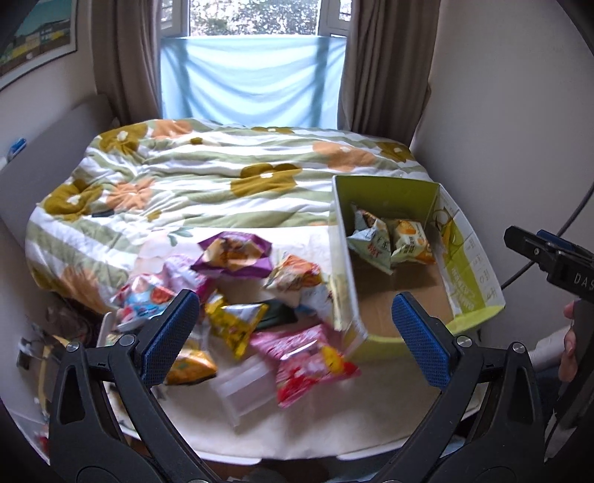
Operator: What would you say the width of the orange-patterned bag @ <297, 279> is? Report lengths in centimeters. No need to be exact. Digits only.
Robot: 7
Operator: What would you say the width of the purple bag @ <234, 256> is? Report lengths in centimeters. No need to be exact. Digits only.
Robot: 8
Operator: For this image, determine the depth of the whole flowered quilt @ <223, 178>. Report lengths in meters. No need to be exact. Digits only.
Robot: 0.97
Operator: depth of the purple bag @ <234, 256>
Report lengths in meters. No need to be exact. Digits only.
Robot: 0.37
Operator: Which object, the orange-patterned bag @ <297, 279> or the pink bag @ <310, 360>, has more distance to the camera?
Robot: orange-patterned bag
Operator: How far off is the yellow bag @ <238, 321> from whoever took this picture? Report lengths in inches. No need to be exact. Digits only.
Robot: 12
